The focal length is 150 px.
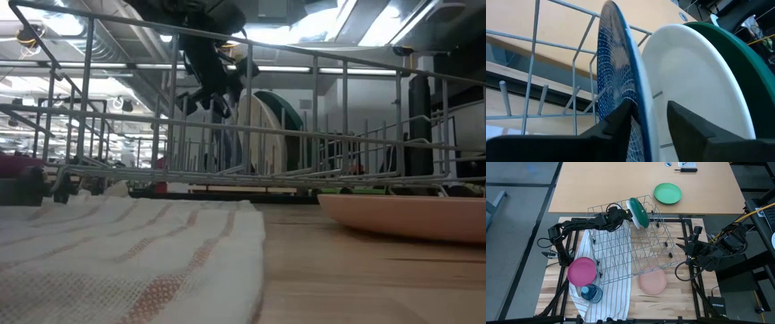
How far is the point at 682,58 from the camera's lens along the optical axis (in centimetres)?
15.1

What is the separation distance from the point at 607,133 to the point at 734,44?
4.98 inches

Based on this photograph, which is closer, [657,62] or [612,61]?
[612,61]

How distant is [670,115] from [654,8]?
2.355 feet

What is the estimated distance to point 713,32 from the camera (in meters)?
0.140

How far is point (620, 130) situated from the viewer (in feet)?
0.224

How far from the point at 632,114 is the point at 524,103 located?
0.738 feet

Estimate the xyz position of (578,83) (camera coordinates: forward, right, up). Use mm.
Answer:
(322, -118, -1)

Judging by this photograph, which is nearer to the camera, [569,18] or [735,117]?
[735,117]

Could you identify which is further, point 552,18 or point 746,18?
point 746,18

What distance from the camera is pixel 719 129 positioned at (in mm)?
63

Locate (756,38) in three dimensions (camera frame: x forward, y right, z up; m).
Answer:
(1.836, 1.580, 0.556)

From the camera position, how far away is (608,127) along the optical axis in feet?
0.215

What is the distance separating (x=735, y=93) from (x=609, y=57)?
118 mm

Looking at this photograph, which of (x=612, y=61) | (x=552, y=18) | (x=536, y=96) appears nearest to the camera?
(x=612, y=61)

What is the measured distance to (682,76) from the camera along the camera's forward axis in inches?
6.27

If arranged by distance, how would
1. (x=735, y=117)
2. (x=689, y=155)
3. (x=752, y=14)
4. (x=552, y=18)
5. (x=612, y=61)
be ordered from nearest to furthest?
(x=689, y=155), (x=735, y=117), (x=612, y=61), (x=552, y=18), (x=752, y=14)

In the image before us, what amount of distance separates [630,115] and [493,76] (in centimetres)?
25.9

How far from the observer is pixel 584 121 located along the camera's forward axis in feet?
0.915

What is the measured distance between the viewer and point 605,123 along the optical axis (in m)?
0.069

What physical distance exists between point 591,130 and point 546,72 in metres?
0.276

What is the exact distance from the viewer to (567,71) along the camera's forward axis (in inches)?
12.45

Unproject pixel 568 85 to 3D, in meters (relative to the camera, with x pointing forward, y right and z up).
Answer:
(0.293, -0.127, -0.006)
